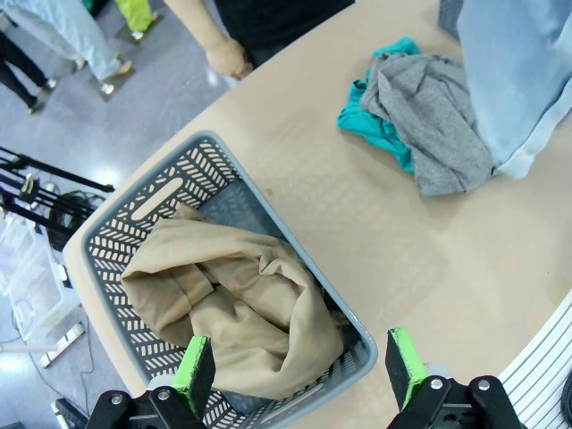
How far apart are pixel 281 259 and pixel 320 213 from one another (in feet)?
0.358

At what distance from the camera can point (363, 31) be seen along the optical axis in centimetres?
48.2

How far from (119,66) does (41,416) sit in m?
2.320

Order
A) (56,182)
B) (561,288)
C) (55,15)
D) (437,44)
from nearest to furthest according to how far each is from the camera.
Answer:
(561,288) → (437,44) → (55,15) → (56,182)

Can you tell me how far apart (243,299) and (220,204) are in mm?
145

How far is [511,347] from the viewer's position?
33.0 cm

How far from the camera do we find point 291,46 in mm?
504

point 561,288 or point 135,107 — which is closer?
point 561,288

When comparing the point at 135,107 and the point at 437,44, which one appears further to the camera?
the point at 135,107

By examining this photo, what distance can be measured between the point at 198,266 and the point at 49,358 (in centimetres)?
176.4

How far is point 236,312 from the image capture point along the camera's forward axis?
0.367 meters

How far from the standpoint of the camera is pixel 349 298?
15.49 inches

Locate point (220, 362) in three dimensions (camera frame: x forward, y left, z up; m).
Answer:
(0.301, 0.066, -0.146)

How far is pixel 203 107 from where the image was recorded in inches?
60.89

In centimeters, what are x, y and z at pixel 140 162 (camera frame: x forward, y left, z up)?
(155.7, 75.2, 28.5)

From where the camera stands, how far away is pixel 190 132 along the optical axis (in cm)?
50.5

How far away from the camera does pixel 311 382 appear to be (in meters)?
0.327

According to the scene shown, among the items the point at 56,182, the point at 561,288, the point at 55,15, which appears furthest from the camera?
the point at 56,182

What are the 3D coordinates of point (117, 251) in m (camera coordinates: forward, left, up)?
(0.403, 0.231, -0.047)

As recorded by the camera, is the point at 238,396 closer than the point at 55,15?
Yes

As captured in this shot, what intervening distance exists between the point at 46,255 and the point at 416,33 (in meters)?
1.939

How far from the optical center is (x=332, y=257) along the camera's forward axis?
0.410 m

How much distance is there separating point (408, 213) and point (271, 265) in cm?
19.3
